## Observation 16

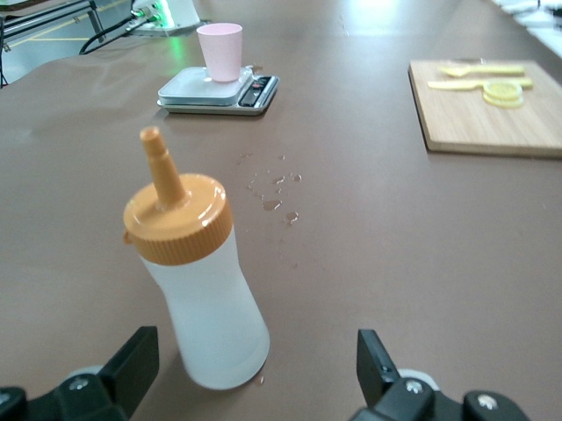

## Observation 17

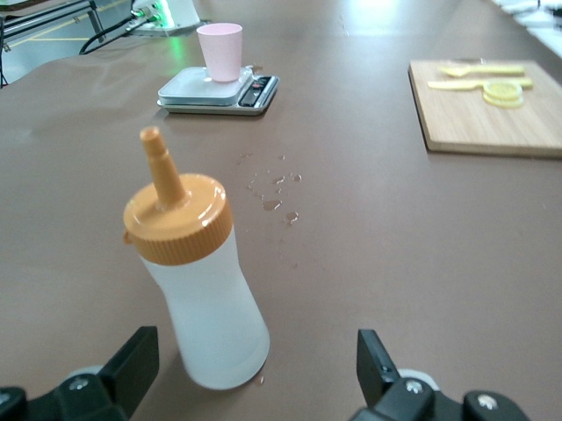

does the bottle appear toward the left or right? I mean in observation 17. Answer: Left.
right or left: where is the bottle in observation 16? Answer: Left.
